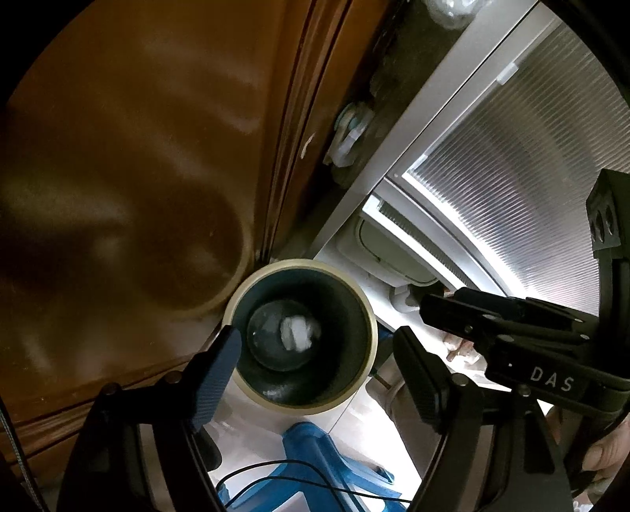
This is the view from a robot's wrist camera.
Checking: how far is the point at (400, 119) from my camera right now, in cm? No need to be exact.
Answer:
15 centimetres.
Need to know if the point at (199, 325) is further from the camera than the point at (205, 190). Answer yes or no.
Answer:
Yes.
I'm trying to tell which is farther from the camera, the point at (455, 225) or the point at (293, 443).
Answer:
The point at (293, 443).
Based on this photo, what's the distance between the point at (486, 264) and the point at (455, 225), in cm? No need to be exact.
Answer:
6 centimetres.
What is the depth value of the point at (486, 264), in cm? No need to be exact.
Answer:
21 centimetres.
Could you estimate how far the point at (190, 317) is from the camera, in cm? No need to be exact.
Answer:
23 centimetres.
